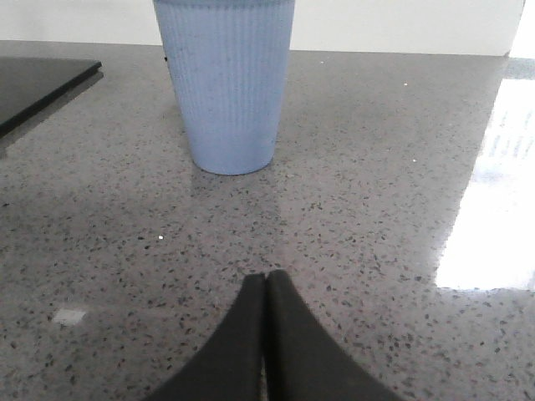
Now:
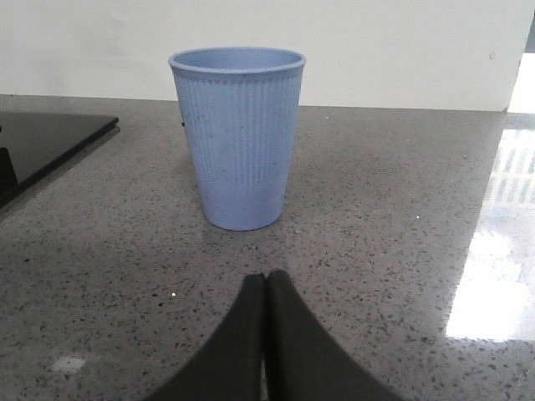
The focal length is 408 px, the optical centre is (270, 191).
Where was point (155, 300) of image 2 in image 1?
[141, 243]
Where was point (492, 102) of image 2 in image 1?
[493, 46]
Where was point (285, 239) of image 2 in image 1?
[277, 183]
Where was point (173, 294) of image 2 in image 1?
[160, 237]
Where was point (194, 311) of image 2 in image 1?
[182, 253]
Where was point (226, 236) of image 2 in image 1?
[216, 180]
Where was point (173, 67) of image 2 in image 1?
out of view
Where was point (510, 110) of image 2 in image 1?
[511, 55]
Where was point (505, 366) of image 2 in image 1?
[500, 303]
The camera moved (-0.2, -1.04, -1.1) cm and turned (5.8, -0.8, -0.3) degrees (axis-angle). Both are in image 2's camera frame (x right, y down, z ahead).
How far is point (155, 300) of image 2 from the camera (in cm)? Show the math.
In image 1: (141, 243)
Lens distortion: small
With the camera's turn undone = (141, 243) rotated by (-5.8, 0.8, 0.3) degrees = (145, 285)
Shift in y = 285 - 300 = -15 px
Pixels from centre = 285 - 191 = 94 px
Depth = (focal length · move down - pixels from centre · move ahead) / shift = (408 · (-1.04) - 94 · (-1.1)) / (-15) = (-424.32 - (-103.4)) / (-15) = -320.92 / (-15) = 21.4 cm
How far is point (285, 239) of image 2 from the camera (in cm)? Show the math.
In image 1: (277, 183)
Lens distortion: small
With the camera's turn undone = (277, 183) rotated by (-5.8, 0.8, 0.3) degrees = (283, 224)
Shift in y = 224 - 239 = -15 px
Pixels from centre = 224 - 191 = 33 px
Depth = (focal length · move down - pixels from centre · move ahead) / shift = (408 · (-1.04) - 33 · (-1.1)) / (-15) = (-424.32 - (-36.3)) / (-15) = -388.02 / (-15) = 25.9 cm
